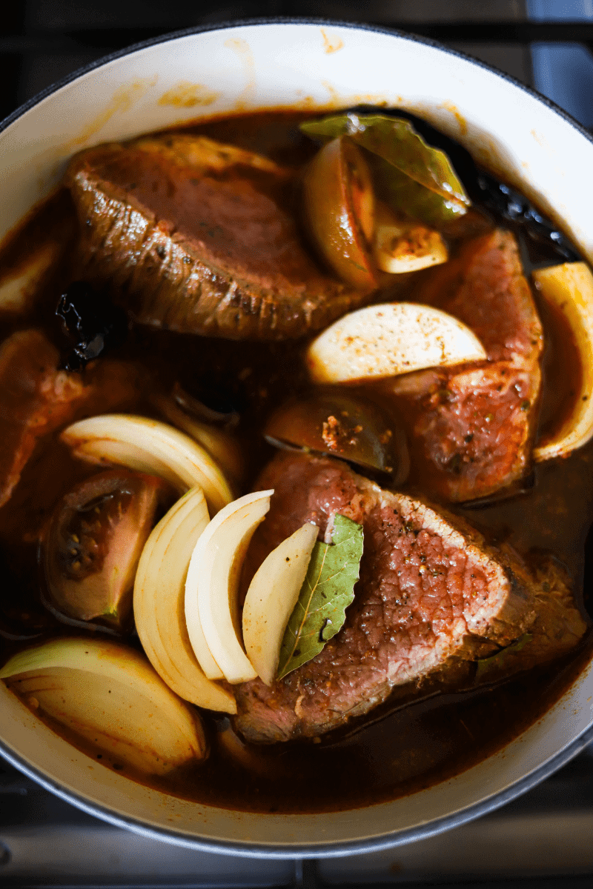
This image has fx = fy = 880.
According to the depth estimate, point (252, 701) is 0.338 metres from the camera.
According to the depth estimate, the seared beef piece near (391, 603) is 0.343 metres from the camera.
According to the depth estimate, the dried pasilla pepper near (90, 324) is 0.347 metres from the camera.
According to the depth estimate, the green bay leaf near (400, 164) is 0.368 metres from the camera.
